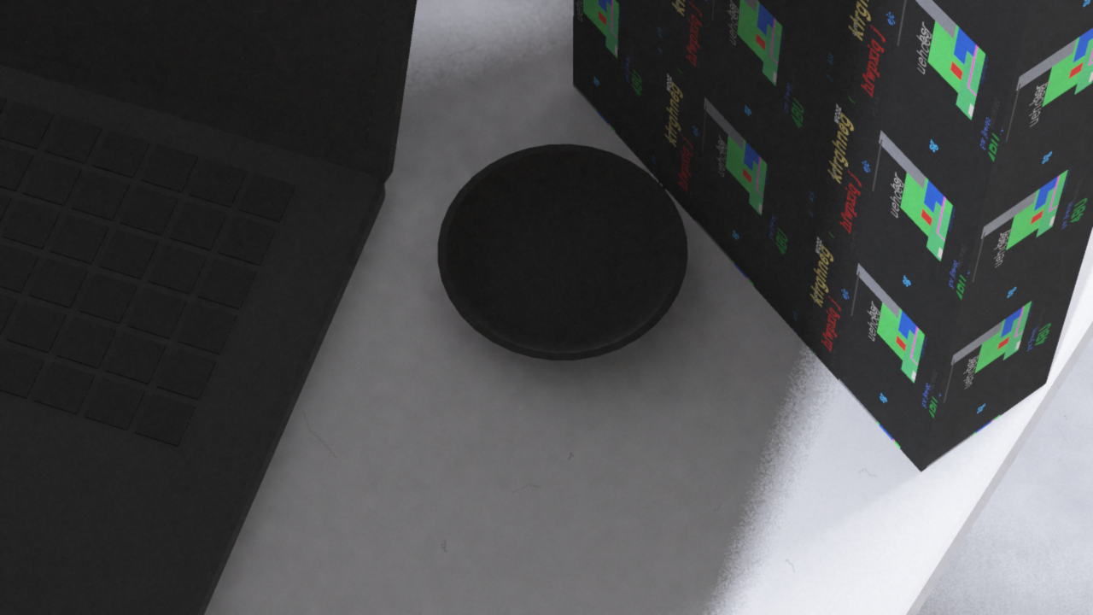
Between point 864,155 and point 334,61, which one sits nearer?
point 864,155

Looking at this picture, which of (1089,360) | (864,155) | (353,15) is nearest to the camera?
(864,155)

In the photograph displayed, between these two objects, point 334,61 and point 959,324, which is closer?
point 959,324

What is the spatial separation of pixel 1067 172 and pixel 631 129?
225mm

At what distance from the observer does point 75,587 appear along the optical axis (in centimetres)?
102.1

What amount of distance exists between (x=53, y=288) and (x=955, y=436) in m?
0.321

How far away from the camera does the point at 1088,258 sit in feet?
3.592

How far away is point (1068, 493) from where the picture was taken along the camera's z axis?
1.740m

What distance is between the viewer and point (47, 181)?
1098 millimetres

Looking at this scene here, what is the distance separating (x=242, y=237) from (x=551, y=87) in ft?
0.434

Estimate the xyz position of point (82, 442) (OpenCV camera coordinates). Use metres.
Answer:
(-0.160, 0.047, 1.047)

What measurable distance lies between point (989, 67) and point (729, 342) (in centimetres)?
25.4

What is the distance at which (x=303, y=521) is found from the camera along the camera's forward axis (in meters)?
1.046

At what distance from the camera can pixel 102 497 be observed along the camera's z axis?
1037mm

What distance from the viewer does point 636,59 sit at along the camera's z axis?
1063 millimetres

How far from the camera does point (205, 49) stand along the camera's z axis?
3.583 ft

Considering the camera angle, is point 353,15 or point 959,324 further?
point 353,15

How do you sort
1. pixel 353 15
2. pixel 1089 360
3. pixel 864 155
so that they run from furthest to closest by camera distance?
pixel 1089 360 → pixel 353 15 → pixel 864 155

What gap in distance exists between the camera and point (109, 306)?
42.22 inches

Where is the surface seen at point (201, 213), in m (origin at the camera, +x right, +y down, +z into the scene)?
(-0.124, -0.034, 1.091)

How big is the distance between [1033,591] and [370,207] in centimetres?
73.0

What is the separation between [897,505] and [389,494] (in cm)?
17.5

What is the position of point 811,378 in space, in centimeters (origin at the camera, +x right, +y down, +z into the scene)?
(9.4, 2.5, 107.2)
